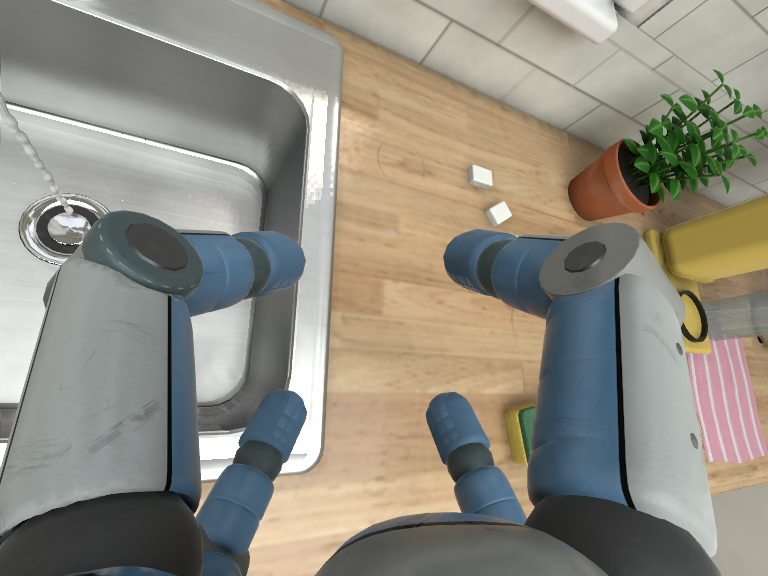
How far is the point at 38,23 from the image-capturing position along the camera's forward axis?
0.357 m

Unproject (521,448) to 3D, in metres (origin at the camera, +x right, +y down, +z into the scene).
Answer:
(0.161, 0.188, 0.441)

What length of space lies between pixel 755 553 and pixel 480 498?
5.313ft

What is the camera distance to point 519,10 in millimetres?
460

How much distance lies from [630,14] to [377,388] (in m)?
0.550

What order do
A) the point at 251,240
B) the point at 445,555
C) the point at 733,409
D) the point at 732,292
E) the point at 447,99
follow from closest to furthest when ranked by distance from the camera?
the point at 445,555
the point at 251,240
the point at 447,99
the point at 733,409
the point at 732,292

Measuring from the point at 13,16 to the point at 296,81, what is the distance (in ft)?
0.850

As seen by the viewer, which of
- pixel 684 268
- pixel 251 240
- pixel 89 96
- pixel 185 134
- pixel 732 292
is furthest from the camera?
pixel 732 292

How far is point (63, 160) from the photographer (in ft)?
1.504

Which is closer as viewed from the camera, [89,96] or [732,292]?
[89,96]

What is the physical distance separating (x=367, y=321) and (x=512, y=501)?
28.5 centimetres

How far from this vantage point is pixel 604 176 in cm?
56.9

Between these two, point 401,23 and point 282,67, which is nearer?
point 282,67

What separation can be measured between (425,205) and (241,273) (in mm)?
410

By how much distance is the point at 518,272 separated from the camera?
0.095 m

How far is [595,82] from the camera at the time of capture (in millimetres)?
566

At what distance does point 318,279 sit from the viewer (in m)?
0.391

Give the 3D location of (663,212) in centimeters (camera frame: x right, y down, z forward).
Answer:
(58.2, -15.7, 78.2)

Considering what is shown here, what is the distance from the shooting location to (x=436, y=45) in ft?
1.667

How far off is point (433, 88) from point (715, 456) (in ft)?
2.575

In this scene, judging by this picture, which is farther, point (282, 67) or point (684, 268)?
point (684, 268)

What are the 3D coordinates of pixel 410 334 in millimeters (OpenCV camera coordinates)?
(30, 53, 430)

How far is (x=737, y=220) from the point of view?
1.967ft
